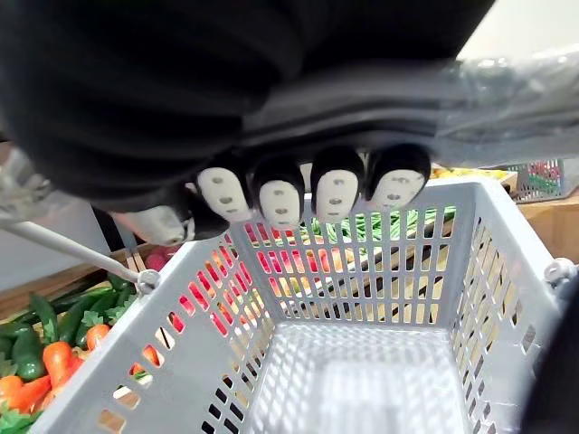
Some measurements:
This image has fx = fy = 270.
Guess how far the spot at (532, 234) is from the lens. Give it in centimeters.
14 cm.
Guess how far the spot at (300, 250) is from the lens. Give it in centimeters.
34 cm.
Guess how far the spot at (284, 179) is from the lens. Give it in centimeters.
8 cm.
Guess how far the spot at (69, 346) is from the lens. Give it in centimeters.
62 cm.
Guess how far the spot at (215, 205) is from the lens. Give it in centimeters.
9 cm.
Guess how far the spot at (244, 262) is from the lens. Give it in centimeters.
33 cm.
